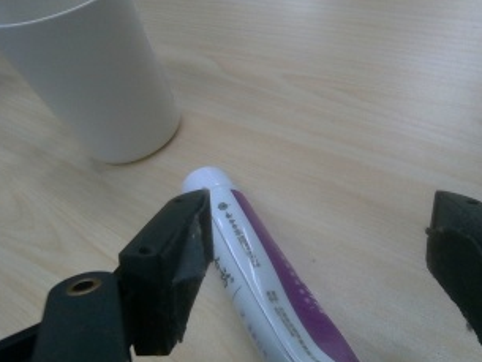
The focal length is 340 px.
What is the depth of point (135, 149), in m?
0.224
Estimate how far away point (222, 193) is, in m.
0.165
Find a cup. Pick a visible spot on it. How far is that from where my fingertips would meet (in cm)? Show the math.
Where the fingertips would meet: at (315, 214), depth ≈ 11.2 cm
Cup: at (84, 73), depth ≈ 17.9 cm
Forward = object depth - fingertip depth = 17.9 - 11.2 = 6.7 cm
Right of the fingertips ≈ -11.6 cm
Down from the fingertips ≈ -6.9 cm
Distance = √(forward² + right² + down²) = √(6.7² + (-11.6)² + (-6.9)²) = 15.1 cm
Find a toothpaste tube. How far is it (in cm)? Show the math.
Location: (271, 275)
Edge pixels: (234, 306), (291, 266)
Size in the image = √((291 - 234)² + (306 - 266)²) = 70 px
Actual size ≈ 2.9 cm
Distance = focal length × actual size / size in the image = 340 × 2.9 / 70 = 14.1 cm
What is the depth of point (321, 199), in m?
0.194
